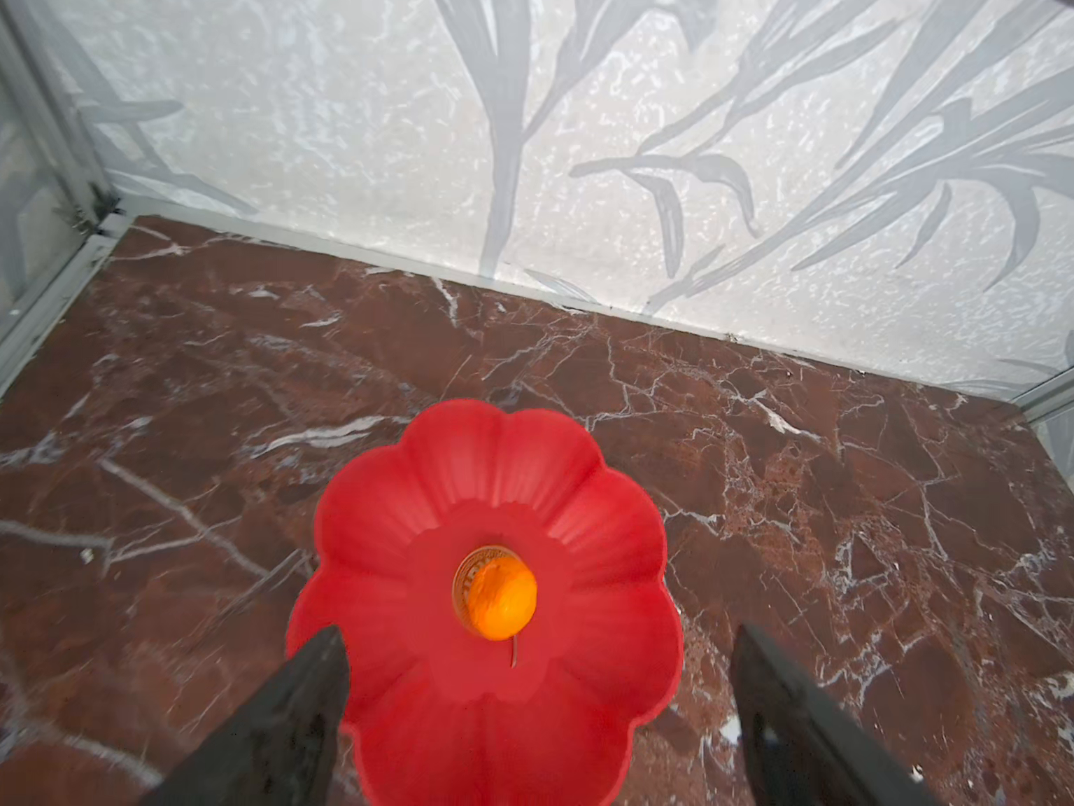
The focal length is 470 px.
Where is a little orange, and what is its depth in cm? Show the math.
Location: (501, 600)
Opposite edges: (476, 573), (526, 623)
Span in the image = sqrt((526 - 476)**2 + (623 - 573)**2) = 71 px
Physical span ~ 4.5 cm
Depth = focal length * physical span / span in the image = 470 * 4.5 / 71 = 29.8 cm
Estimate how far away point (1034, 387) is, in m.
0.683
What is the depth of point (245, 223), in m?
0.482
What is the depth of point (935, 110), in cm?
40.7
